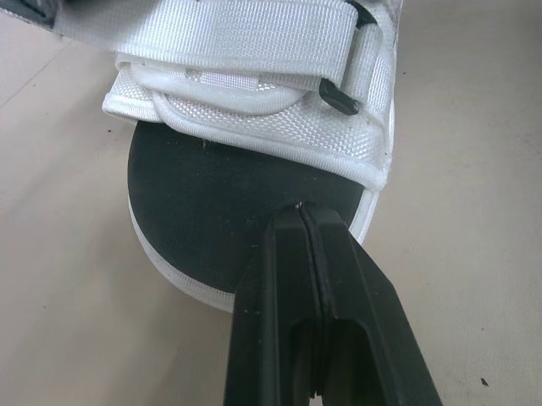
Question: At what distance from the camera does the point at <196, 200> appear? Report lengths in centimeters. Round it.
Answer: 10 centimetres

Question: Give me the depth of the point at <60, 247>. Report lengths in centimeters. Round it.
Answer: 13 centimetres

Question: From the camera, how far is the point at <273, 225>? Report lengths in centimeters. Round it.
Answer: 8 centimetres

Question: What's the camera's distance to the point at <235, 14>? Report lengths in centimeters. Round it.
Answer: 9 centimetres

